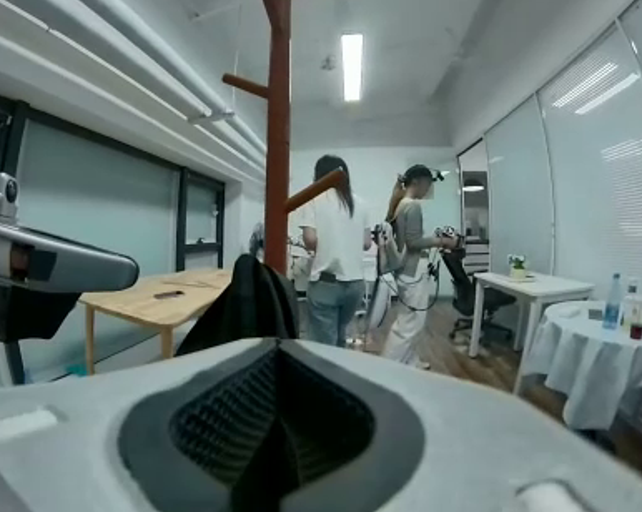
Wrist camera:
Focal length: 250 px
### please estimate depth for the surface at (x=473, y=188)
[cm]
381 centimetres

### When you look at this picture and think about how far things are from the camera, which would you say is nearer, the surface at (x=361, y=27) or the surface at (x=100, y=275)?
the surface at (x=100, y=275)

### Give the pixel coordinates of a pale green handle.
no pale green handle in view

